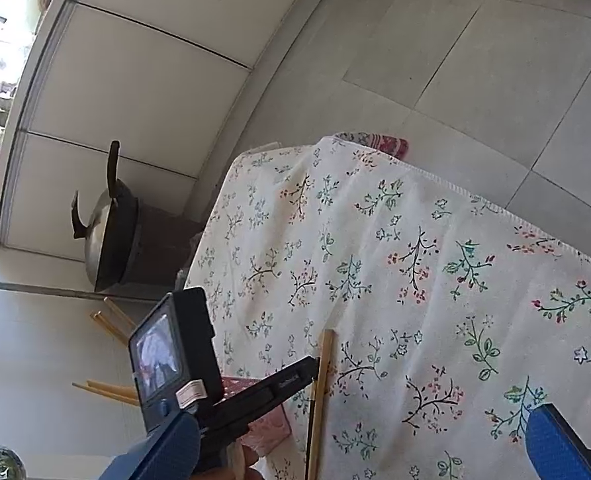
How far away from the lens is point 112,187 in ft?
3.189

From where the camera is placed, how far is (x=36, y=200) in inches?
45.01

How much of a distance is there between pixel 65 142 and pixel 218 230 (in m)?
0.826

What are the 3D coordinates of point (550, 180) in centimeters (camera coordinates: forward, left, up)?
(48.3, -34.7, 9.5)

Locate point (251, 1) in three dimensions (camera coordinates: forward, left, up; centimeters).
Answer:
(112.3, 16.7, 75.0)

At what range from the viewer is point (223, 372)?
52.8cm

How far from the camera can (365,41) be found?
0.942 metres

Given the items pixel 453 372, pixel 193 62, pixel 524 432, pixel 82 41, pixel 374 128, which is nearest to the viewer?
pixel 524 432

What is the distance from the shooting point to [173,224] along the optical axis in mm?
1193

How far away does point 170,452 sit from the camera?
9.2 centimetres

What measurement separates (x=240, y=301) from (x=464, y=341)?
324 millimetres

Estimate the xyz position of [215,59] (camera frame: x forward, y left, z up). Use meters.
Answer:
(1.186, 0.267, 0.569)

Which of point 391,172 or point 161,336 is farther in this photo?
point 391,172

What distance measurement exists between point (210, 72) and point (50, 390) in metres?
1.003

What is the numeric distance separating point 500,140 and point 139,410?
979mm

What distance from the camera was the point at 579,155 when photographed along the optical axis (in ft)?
1.483

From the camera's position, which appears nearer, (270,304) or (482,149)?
(270,304)

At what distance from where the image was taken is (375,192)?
14.73 inches

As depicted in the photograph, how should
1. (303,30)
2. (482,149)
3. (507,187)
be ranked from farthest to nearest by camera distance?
(303,30) > (482,149) > (507,187)

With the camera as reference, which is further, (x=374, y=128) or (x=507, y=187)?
(x=374, y=128)

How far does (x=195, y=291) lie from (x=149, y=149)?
3.619ft

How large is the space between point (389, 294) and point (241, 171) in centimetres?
36.8

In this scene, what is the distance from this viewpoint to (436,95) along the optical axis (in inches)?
27.67
